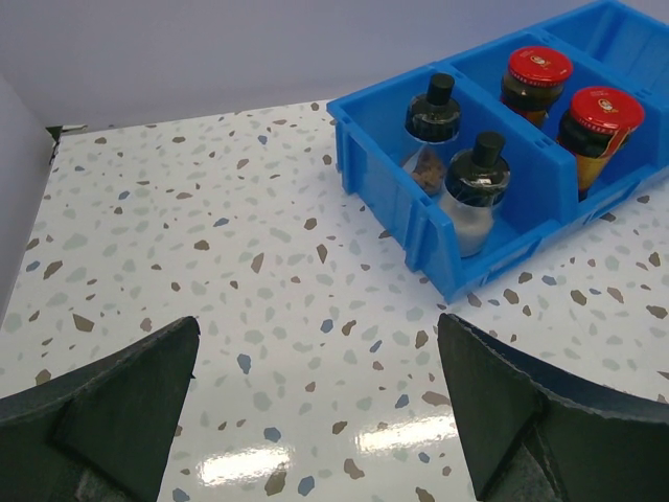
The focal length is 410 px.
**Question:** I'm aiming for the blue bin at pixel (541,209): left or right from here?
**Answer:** Should be right.

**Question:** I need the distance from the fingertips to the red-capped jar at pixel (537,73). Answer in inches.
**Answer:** Around 16.0 in, I'd say.

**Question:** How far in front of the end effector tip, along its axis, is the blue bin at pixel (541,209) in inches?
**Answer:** 9.3 in more.

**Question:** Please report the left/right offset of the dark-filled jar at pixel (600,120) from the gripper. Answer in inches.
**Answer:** About 10.0 in to the right.

